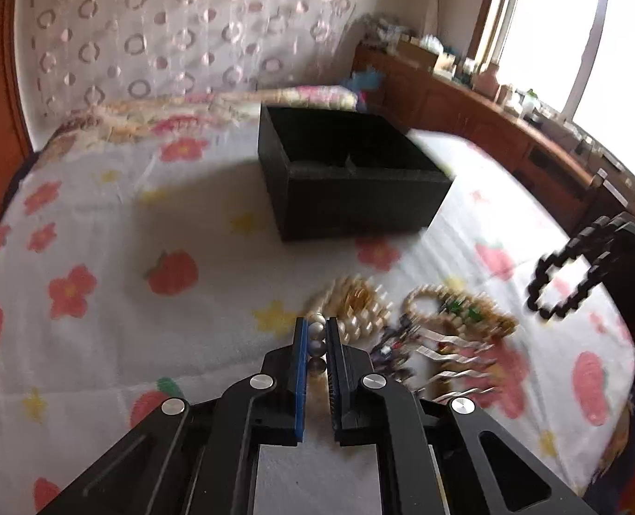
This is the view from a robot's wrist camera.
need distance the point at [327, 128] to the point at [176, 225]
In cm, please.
16.7 cm
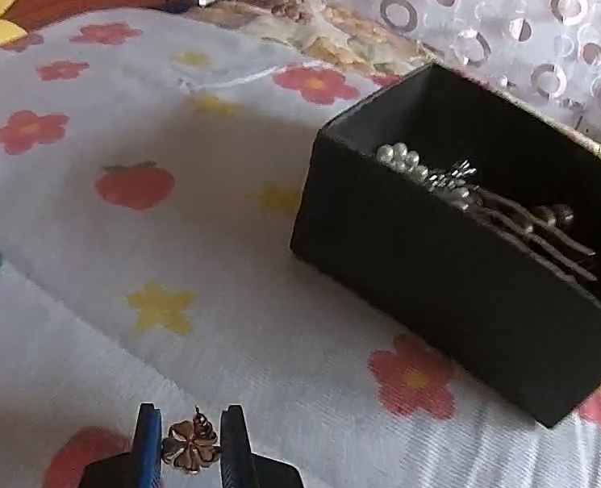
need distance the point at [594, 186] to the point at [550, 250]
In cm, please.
7.5 cm
